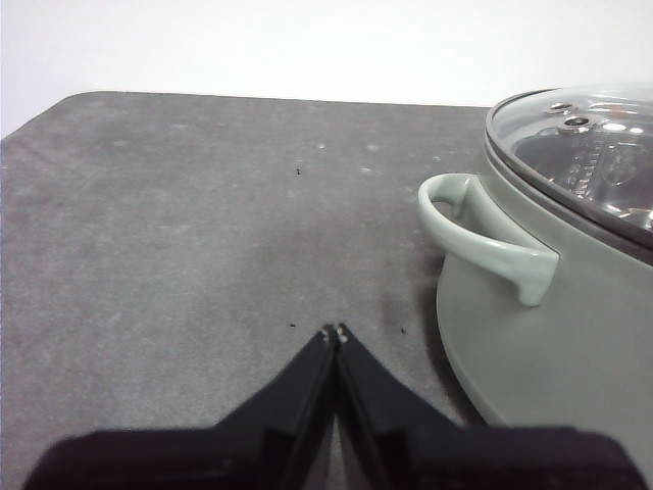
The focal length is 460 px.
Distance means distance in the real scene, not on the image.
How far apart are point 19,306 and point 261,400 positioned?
295mm

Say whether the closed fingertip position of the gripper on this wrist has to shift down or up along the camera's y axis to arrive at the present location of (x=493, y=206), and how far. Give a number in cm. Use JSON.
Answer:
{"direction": "up", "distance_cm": 4.4}

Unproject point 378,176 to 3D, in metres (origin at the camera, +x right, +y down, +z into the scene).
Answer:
(0.049, -0.078, 0.515)

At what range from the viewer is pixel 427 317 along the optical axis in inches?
12.68

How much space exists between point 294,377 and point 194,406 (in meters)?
0.178

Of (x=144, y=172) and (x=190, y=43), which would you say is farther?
(x=190, y=43)

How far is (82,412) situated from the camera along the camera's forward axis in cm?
24.4

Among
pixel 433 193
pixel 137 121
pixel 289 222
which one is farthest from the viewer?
pixel 137 121

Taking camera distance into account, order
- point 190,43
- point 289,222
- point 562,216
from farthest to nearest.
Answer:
point 190,43, point 289,222, point 562,216

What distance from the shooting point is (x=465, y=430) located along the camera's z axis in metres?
0.057

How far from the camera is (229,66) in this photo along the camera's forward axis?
2.351ft

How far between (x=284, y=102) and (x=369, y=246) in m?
0.418

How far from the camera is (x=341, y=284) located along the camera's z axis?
34.8 centimetres

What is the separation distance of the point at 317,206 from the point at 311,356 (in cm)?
34.8

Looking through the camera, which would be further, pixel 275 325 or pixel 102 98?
pixel 102 98

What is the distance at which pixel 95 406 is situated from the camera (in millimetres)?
248

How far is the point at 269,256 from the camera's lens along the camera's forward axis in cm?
37.3

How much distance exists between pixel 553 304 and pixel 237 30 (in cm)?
65.6

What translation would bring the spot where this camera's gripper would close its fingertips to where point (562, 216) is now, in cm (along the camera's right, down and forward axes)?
(8.3, -3.7, 3.6)

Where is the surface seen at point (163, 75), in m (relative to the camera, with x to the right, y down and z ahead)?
(-0.263, -0.263, 0.718)

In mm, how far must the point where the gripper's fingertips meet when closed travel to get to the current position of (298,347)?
165

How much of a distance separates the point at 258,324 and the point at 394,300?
0.324 ft

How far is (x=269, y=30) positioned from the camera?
2.268ft

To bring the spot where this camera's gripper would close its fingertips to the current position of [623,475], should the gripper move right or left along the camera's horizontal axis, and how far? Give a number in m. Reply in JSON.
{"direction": "right", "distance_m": 0.033}

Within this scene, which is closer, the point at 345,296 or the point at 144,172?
the point at 345,296

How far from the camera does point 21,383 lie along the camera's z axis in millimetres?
258

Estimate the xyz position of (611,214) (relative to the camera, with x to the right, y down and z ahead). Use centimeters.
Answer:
(9.2, -1.0, 15.5)
